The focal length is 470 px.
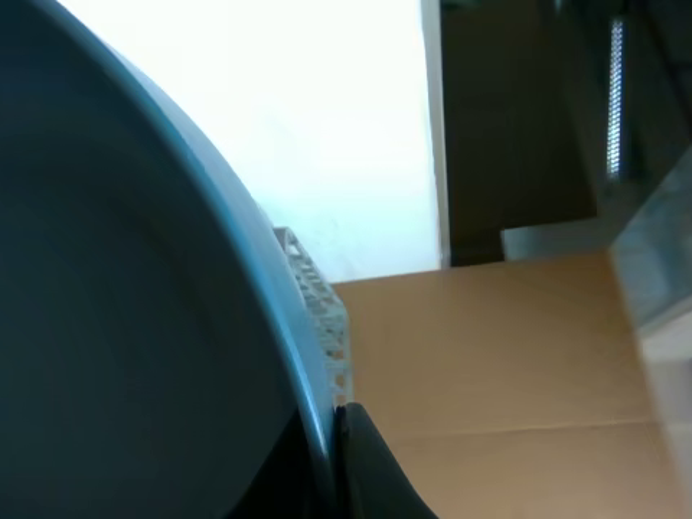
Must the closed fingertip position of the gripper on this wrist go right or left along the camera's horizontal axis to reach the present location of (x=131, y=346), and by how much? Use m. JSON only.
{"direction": "left", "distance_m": 0.055}

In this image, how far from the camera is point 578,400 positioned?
1.091 m

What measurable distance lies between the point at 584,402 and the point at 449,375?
303 millimetres

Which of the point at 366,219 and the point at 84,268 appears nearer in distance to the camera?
the point at 84,268

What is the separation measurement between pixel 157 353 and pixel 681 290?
1.800 m

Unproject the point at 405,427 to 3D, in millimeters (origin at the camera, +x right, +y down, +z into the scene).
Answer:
(143, 408, 1142)

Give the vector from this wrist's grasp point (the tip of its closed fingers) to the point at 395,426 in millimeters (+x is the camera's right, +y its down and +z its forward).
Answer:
(125, 373, 1054)

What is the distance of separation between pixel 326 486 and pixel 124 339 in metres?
0.089

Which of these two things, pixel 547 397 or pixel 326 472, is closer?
pixel 326 472

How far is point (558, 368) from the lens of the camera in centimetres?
112.6

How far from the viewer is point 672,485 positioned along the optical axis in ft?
3.298

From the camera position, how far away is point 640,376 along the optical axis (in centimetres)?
108.4

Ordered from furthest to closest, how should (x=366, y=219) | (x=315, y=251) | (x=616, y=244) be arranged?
(x=616, y=244) > (x=315, y=251) > (x=366, y=219)

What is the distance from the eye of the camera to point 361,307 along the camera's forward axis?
1.264 meters

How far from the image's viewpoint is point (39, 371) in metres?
0.138

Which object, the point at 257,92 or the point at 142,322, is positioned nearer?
the point at 142,322

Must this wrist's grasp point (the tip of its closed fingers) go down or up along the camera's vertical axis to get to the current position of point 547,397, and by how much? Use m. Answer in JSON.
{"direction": "down", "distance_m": 0.287}

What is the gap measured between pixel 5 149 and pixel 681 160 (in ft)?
6.016

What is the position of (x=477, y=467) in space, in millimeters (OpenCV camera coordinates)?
(301, 479, 1084)

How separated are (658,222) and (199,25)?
5.385 ft

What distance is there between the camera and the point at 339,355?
1131 millimetres

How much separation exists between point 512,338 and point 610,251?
33.6 cm

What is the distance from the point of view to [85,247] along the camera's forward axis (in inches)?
5.07

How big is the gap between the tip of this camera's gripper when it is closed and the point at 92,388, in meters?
0.080

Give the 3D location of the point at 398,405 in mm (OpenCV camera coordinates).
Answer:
(128, 362, 1163)

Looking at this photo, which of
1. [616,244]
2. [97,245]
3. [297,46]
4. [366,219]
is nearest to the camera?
[97,245]

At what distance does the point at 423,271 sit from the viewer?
4.159 feet
